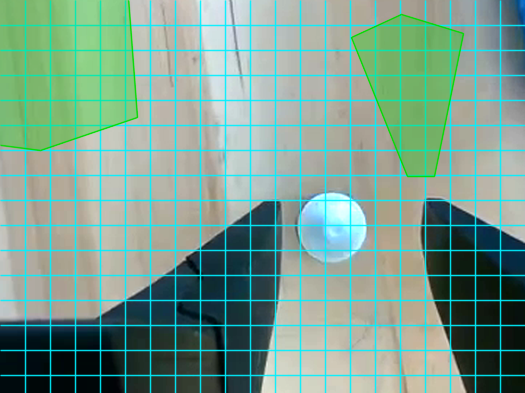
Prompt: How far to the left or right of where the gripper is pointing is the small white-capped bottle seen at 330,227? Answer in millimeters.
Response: 7 mm left

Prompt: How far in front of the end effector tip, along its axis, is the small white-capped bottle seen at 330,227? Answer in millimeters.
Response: 7 mm

